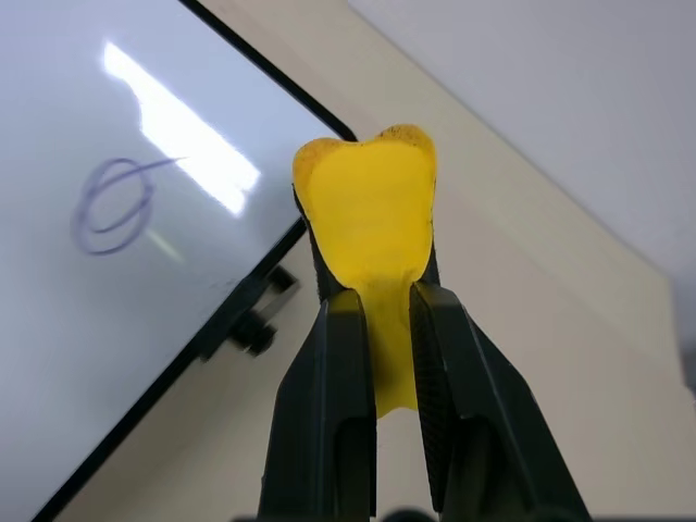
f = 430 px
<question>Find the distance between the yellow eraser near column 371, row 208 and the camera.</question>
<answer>Measured from the camera, the yellow eraser near column 371, row 208 is 11.0 centimetres away.</answer>
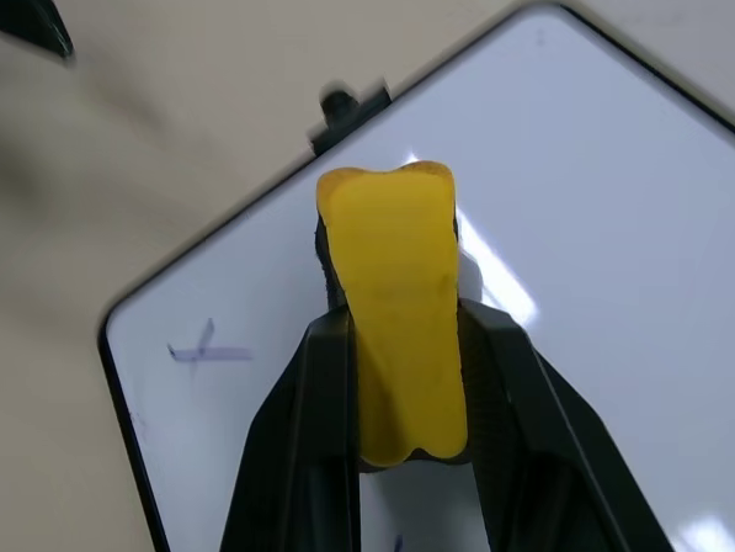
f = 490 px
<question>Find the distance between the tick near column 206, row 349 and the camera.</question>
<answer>Measured from the camera, the tick near column 206, row 349 is 16.0 centimetres away.</answer>
